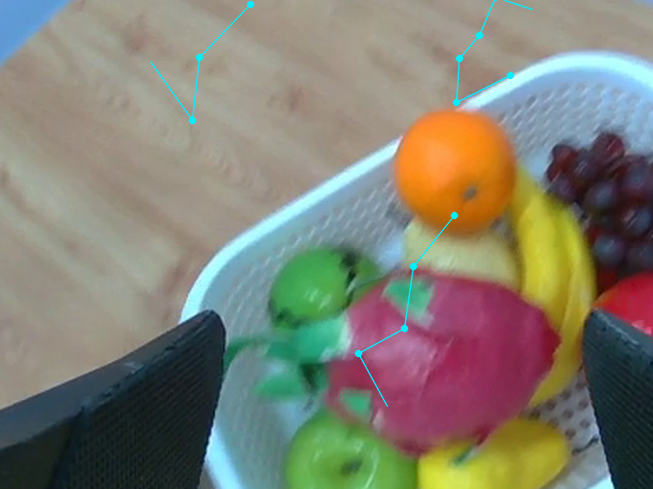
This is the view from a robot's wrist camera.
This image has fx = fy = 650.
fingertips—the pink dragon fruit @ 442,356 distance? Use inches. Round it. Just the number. 6
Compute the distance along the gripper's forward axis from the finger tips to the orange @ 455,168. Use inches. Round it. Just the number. 7
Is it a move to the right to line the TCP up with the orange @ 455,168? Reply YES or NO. YES
